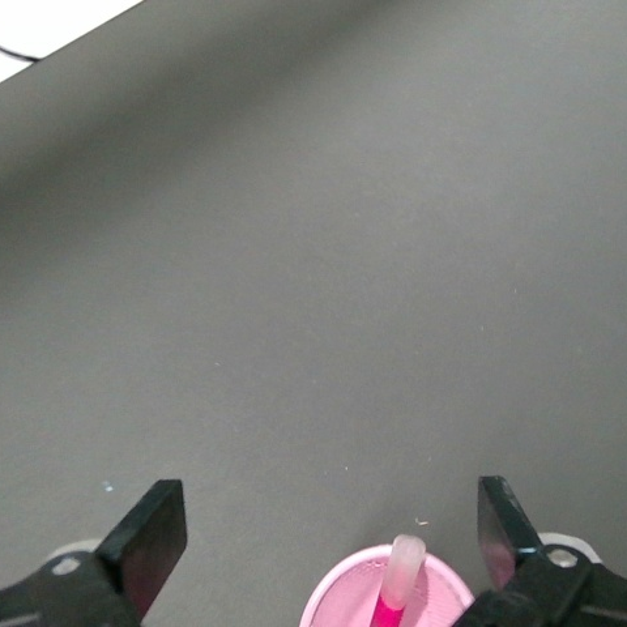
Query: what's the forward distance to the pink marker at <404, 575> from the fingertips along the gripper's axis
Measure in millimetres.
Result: 98
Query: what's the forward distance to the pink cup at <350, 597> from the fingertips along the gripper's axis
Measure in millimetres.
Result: 131
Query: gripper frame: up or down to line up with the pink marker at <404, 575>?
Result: down
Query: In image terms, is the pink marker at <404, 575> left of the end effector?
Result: no
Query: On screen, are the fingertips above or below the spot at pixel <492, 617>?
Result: above
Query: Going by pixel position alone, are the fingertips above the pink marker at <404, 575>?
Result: yes
